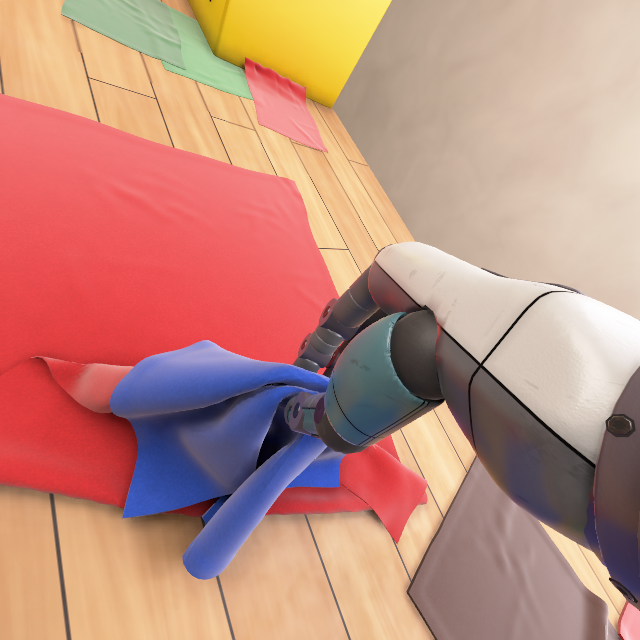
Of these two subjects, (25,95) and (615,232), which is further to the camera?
(615,232)

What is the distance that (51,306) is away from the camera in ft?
0.983

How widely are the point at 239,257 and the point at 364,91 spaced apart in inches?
103.43

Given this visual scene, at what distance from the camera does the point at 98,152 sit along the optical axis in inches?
16.51

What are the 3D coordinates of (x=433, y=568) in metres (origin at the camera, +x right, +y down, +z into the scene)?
(0.143, 0.314, 0.376)

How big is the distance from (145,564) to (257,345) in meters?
0.237

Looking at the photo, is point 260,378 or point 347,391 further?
point 260,378

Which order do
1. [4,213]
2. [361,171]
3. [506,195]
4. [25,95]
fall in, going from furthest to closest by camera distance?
[506,195] > [361,171] > [25,95] > [4,213]

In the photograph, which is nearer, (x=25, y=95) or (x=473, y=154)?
(x=25, y=95)

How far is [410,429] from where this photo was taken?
0.477 meters

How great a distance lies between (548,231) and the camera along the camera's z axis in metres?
1.608

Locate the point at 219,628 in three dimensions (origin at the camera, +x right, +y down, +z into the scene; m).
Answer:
(-0.085, 0.260, 0.251)

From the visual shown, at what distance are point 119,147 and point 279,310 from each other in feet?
1.110

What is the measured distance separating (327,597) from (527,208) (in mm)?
2000

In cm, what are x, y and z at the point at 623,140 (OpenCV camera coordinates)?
(138.5, -81.9, 136.1)

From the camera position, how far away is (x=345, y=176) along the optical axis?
31.55 inches

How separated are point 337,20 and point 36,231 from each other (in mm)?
887

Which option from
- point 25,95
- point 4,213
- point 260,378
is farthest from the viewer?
point 25,95

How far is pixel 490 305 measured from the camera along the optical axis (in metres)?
0.080

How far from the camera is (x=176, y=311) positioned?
1.201 feet

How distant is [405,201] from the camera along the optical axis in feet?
7.313

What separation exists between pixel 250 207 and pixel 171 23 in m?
0.572

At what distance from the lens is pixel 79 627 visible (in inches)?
8.41
